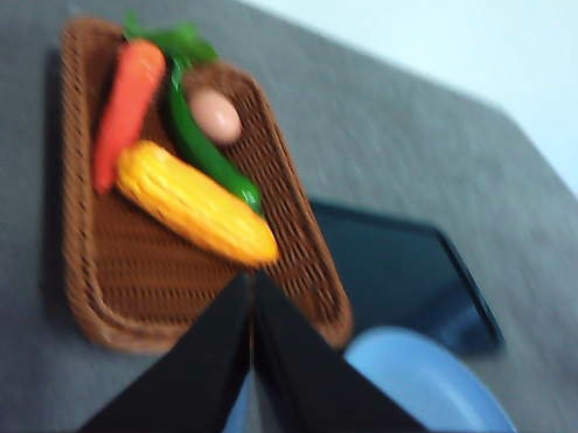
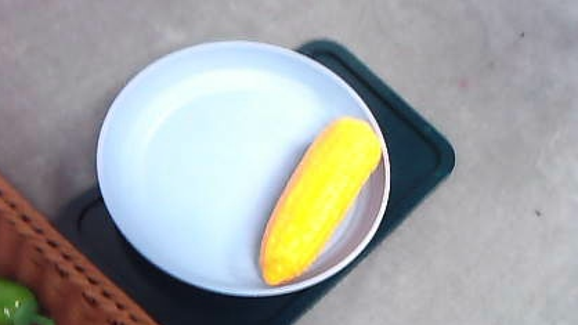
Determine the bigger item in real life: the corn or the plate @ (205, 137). the plate
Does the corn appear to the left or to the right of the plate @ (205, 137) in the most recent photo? right
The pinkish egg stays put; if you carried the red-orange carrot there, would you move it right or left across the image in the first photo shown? right
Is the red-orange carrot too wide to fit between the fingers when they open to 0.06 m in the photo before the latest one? no
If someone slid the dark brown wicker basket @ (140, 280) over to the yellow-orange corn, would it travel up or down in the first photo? up
